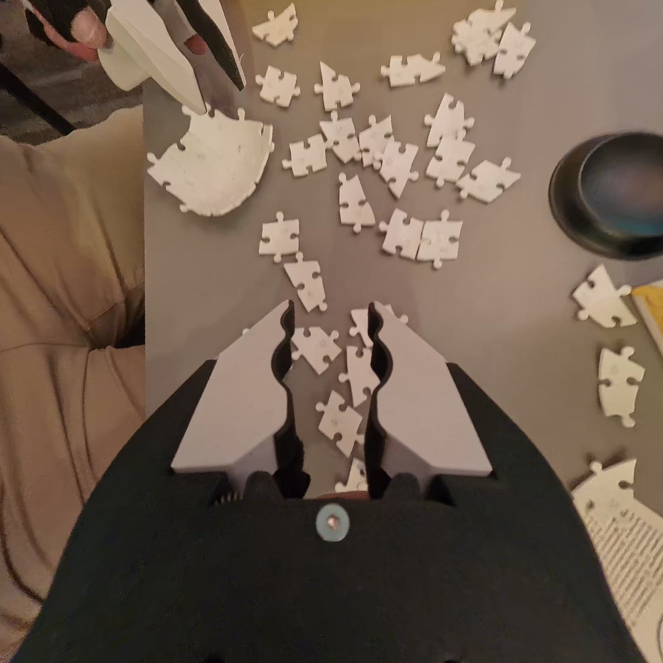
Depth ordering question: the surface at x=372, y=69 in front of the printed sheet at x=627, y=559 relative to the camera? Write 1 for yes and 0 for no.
0
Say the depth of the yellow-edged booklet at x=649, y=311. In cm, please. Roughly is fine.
17 cm
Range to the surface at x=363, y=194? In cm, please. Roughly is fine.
21 cm
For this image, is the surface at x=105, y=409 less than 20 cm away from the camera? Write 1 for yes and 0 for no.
0
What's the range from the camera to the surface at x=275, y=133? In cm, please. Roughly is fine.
23 cm
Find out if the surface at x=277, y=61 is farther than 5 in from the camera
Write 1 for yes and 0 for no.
1
